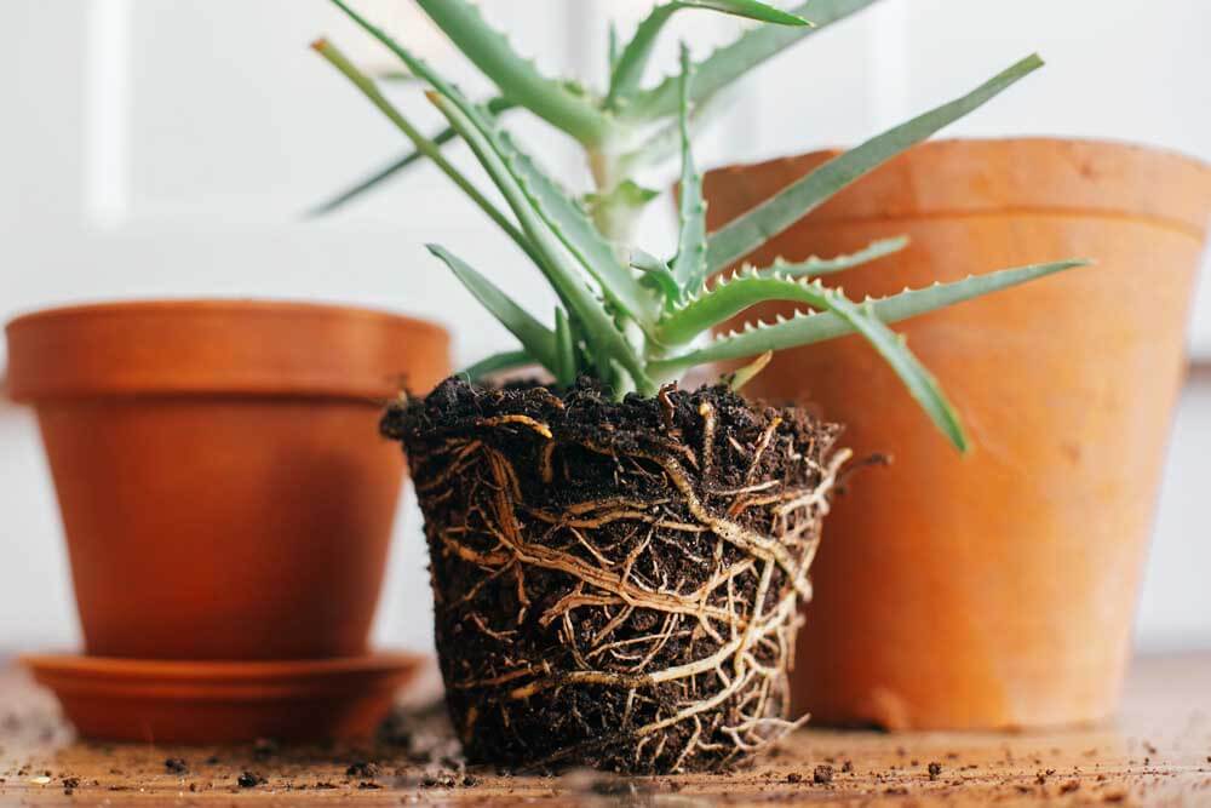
The true length of the clay saucer rim at pixel column 222, row 676, not its pixel size, is 0.114 m.
To grasp the tangled root at pixel column 615, row 568, the gripper must open about 0.117 m.
Relative to the camera, the tangled root at pixel column 615, row 568 sits at a depth of 0.418 m.
The object referred to as the terracotta saucer at pixel column 225, row 695 is roughly 0.110 m long.
